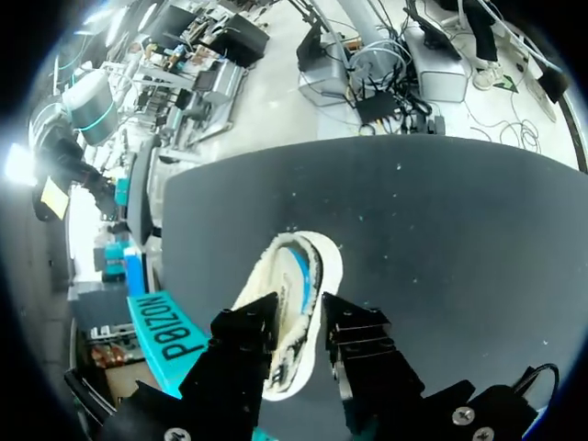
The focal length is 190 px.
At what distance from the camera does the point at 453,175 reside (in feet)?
0.449

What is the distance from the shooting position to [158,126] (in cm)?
218.3

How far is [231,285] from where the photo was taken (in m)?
0.305

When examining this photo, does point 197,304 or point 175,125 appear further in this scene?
point 175,125

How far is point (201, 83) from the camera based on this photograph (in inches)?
48.14

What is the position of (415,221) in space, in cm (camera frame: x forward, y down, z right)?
(15.9, -0.5, 10.5)

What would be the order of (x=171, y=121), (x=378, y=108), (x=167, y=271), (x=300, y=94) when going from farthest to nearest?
(x=171, y=121) → (x=300, y=94) → (x=378, y=108) → (x=167, y=271)

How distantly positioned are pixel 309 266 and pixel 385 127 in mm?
869

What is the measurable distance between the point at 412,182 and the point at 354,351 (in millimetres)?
156

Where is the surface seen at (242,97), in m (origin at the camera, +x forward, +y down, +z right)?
(1.480, -1.234, -0.578)

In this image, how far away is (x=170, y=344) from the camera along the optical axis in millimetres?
297

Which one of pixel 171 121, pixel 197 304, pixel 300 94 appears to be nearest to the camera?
pixel 197 304

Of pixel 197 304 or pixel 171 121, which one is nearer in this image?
pixel 197 304

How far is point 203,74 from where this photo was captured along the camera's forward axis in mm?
1208

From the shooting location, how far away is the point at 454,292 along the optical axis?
13.5 centimetres

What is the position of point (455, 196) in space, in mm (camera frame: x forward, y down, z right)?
(137, -29, 140)

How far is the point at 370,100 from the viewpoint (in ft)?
2.452

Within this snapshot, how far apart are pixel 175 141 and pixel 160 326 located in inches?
118.84

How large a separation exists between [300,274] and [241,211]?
0.558 ft

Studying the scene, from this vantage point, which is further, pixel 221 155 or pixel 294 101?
pixel 221 155

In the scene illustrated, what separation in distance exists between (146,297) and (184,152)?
3.320 feet

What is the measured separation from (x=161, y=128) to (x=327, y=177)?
3399mm

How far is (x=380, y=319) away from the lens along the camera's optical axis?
8.4 cm
